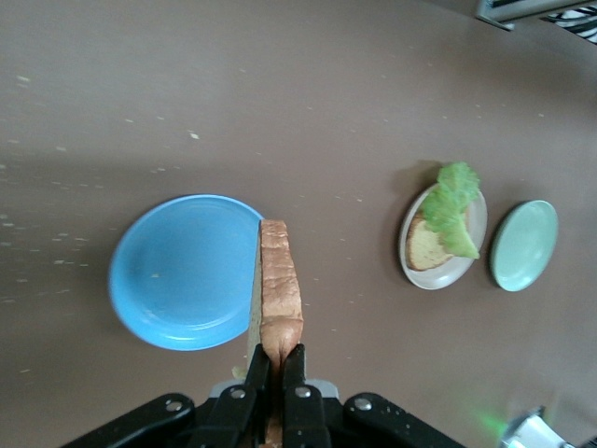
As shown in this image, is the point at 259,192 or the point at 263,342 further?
the point at 259,192

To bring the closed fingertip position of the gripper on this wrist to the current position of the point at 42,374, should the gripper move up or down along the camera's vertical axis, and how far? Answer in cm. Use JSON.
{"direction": "down", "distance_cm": 10.1}

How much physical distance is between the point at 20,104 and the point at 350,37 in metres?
0.367

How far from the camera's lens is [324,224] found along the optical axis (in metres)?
0.518

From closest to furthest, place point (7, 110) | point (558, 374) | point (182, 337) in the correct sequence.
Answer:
point (7, 110) < point (182, 337) < point (558, 374)

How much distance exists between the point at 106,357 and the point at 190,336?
0.321 ft

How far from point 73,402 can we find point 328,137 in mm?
452

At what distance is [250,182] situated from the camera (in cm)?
45.0

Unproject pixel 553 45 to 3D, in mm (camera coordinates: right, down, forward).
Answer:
(447, -325, 637)

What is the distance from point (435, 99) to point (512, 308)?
54.5 centimetres

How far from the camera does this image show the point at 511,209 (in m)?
0.715

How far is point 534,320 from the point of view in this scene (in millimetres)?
887

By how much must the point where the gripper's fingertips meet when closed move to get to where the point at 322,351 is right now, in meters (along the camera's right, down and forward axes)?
(0.044, 0.137, 0.420)

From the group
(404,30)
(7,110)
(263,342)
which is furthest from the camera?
(404,30)

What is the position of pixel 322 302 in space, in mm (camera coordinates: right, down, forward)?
(32, 115, 556)

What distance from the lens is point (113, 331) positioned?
0.422 m

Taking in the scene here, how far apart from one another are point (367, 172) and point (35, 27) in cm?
40.3

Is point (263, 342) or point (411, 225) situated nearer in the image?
point (263, 342)

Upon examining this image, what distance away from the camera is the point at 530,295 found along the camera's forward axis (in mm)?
840

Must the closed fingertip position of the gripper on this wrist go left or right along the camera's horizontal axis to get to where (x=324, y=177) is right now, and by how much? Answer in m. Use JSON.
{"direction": "right", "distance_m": 0.041}

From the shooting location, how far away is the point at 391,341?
655 mm

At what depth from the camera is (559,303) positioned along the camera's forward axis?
3.018ft

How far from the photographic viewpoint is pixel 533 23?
599 mm

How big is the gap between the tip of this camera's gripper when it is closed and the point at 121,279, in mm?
296

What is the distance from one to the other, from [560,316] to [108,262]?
1065 mm

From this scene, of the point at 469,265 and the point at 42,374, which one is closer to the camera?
the point at 42,374

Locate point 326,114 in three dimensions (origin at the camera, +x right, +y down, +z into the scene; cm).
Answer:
(3.2, -14.8, 47.1)
